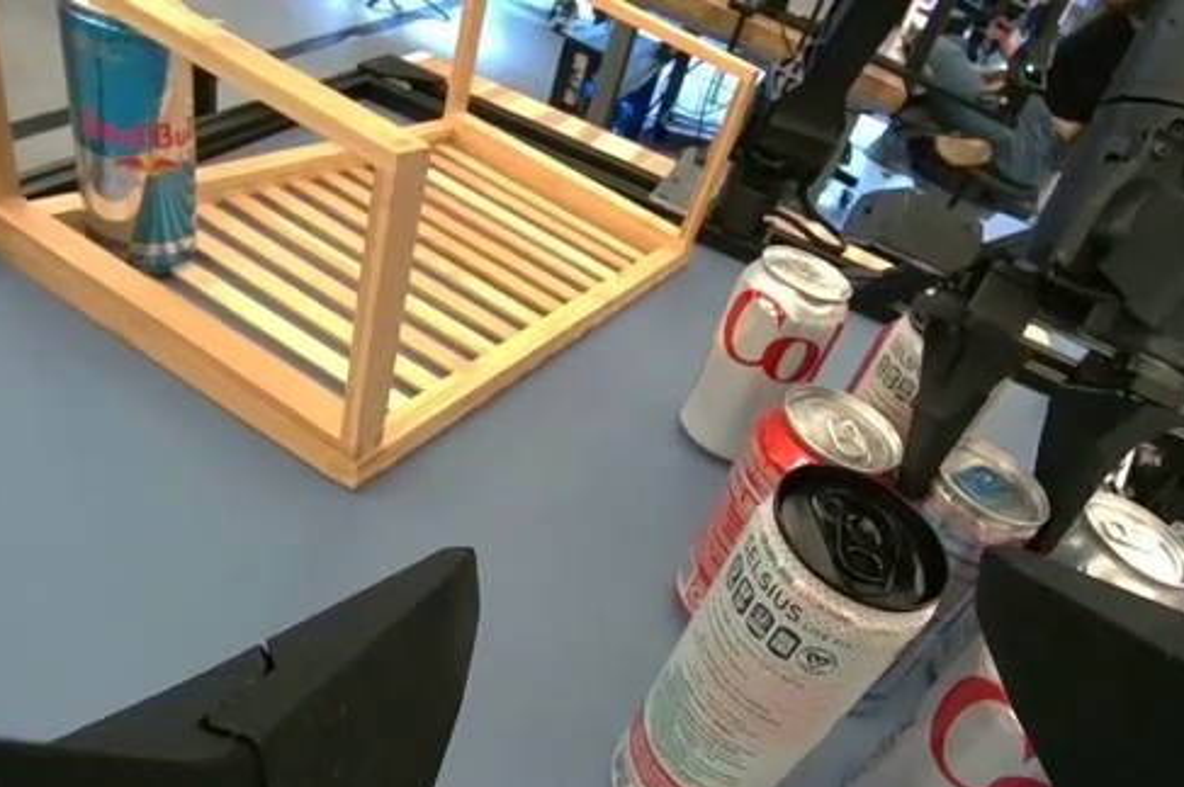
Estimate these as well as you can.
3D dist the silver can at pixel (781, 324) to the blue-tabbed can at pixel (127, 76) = 32.5 cm
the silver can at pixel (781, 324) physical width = 5.9 cm
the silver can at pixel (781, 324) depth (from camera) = 41.6 cm
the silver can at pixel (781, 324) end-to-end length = 12.6 cm
